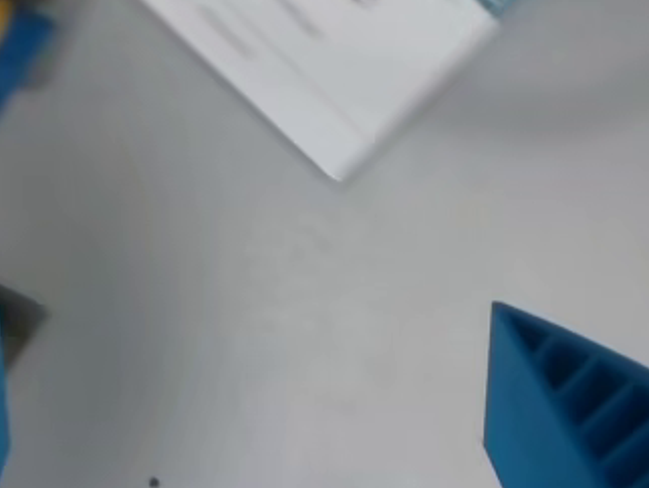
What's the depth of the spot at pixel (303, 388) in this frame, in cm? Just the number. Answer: 35.5
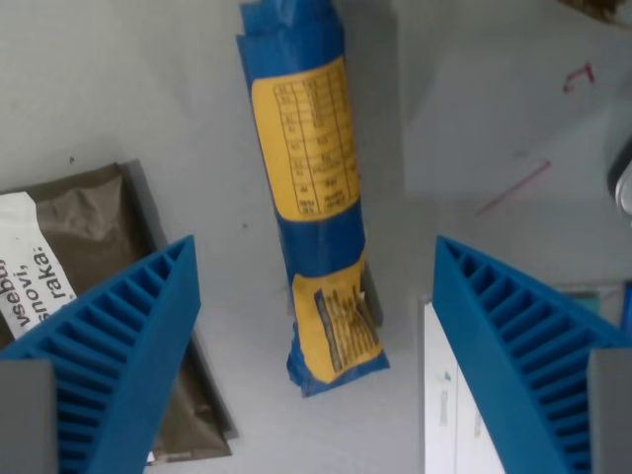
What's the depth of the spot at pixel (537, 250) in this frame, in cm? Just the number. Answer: 24.3
